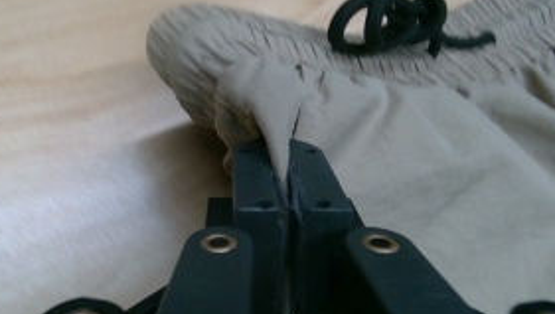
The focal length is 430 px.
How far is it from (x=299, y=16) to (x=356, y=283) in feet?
0.601

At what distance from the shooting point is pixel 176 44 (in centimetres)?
14.0

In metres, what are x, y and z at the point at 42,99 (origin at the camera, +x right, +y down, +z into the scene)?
(-0.093, -0.023, 0.159)

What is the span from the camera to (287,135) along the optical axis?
0.357 ft

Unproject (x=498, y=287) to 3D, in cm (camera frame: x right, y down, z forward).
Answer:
(9.0, 5.3, 18.6)

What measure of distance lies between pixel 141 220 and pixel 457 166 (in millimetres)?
141

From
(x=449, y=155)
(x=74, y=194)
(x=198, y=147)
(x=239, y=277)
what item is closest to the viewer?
(x=239, y=277)

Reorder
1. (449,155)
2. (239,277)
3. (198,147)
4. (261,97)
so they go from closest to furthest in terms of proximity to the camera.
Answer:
(239,277) < (261,97) < (198,147) < (449,155)

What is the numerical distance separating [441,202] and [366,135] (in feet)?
0.141

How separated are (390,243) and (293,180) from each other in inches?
1.01

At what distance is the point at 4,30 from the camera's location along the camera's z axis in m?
0.168

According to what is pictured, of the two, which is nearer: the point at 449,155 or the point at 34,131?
the point at 34,131

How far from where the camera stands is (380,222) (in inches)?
7.05

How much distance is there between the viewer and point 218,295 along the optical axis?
0.060m

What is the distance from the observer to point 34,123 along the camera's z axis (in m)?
0.154

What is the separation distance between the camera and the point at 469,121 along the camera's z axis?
0.221 meters

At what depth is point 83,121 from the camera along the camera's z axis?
0.528 feet

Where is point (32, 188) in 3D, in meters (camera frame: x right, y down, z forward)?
(-0.086, 0.011, 0.143)

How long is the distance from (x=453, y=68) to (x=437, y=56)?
11 mm

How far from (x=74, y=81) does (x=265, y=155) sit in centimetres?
10.5

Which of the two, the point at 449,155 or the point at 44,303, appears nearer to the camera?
the point at 44,303

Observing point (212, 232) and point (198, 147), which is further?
point (198, 147)

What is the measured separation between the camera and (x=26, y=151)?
5.84 inches
